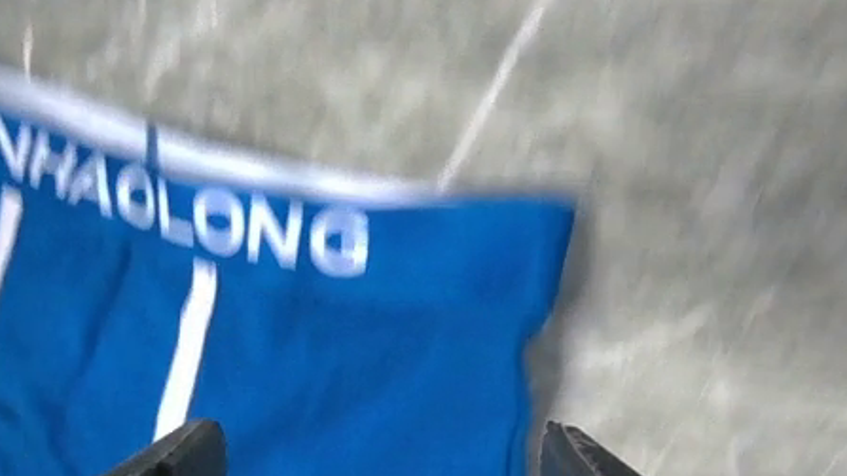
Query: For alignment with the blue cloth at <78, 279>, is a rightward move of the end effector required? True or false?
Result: false
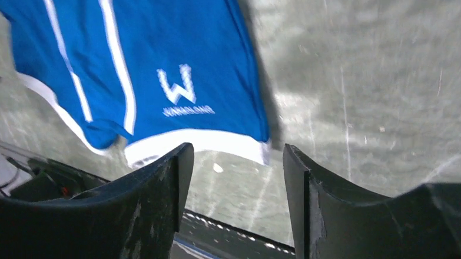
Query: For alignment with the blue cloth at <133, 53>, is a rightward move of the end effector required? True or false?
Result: false
